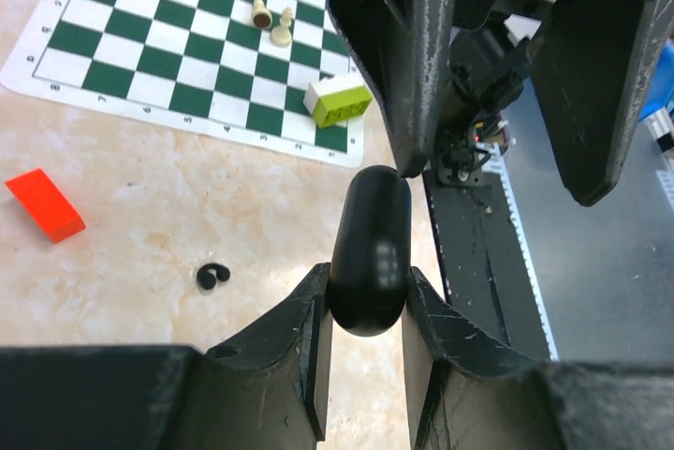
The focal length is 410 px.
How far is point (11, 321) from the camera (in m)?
0.28
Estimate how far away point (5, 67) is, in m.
0.35
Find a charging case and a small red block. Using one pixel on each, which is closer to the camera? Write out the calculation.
Charging case: at (368, 253), depth: about 11.5 cm
Small red block: at (45, 203), depth: about 29.8 cm
Depths: 11.5 < 29.8
Closer to the camera: charging case
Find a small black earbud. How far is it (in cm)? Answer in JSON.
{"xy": [212, 275], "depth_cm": 34.2}
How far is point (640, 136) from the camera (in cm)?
71.7
